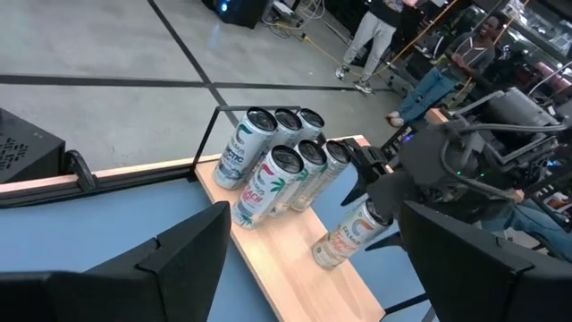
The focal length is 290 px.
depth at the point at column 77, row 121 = 147 cm.
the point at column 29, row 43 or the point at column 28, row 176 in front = The point at column 28, row 176.
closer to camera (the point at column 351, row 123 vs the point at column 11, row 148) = The point at column 11, row 148.
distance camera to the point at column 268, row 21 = 366 cm.
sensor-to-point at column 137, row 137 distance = 158 cm.
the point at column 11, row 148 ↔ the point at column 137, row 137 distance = 87 cm.
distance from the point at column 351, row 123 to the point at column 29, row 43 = 251 cm.
